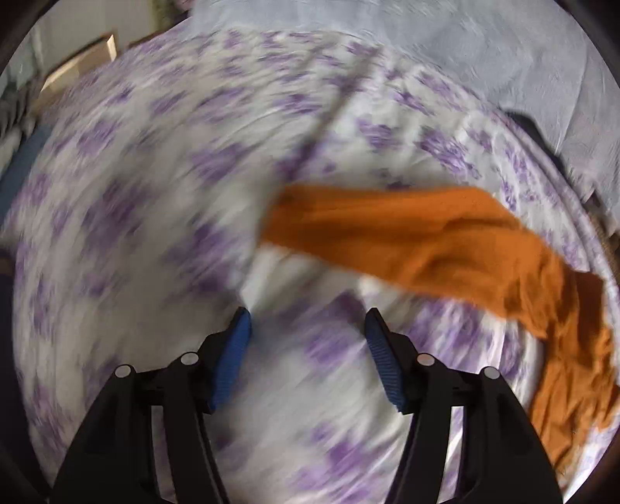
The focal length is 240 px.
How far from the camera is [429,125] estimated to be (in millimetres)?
204

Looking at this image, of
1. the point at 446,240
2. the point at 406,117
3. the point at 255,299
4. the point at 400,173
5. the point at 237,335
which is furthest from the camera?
the point at 406,117

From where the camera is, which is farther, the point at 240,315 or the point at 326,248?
the point at 326,248

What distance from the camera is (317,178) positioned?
147 mm

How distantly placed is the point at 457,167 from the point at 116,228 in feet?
0.937

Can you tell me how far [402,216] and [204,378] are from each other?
0.133 m

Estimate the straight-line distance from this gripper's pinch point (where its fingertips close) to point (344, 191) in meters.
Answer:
0.078

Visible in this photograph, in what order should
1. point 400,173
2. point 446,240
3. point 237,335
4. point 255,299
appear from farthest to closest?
point 400,173, point 446,240, point 255,299, point 237,335

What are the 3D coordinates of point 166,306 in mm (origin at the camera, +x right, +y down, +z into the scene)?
(-74, 27, 109)

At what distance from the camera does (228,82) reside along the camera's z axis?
0.717ft

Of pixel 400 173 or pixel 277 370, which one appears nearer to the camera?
pixel 277 370

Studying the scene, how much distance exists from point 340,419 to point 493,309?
0.122m

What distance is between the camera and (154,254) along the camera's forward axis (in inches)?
4.74

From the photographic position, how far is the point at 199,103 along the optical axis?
0.636 ft

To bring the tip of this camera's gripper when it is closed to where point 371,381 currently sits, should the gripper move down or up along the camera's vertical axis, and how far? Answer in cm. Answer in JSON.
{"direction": "down", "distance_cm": 2.6}

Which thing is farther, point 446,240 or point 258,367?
point 446,240

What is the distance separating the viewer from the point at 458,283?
0.405 feet

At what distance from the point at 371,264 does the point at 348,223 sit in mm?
27

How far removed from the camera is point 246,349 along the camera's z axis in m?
0.101

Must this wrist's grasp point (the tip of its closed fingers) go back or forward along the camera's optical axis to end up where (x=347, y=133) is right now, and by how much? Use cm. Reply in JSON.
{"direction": "forward", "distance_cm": 4.7}

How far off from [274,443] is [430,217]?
0.156 metres

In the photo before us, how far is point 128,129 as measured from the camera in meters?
0.171

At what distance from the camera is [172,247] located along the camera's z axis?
12.4cm

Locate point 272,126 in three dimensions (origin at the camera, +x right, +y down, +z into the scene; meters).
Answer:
(-0.028, -0.106, 0.176)

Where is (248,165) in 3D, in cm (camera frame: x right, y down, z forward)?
(-4.0, -6.2, 15.5)

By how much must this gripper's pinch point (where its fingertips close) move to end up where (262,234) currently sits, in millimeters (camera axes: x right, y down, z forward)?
(-24, -46, 0)

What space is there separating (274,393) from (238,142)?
6.72 inches
